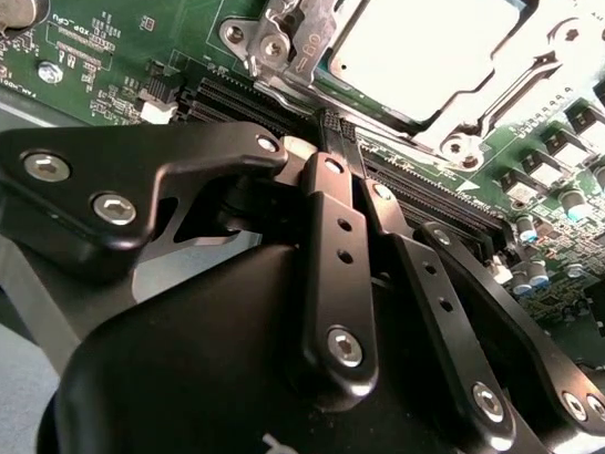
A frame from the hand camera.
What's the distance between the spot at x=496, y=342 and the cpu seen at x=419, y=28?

86 mm

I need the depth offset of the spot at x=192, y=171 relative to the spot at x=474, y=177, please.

-73 mm

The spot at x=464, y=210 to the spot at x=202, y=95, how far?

112 mm

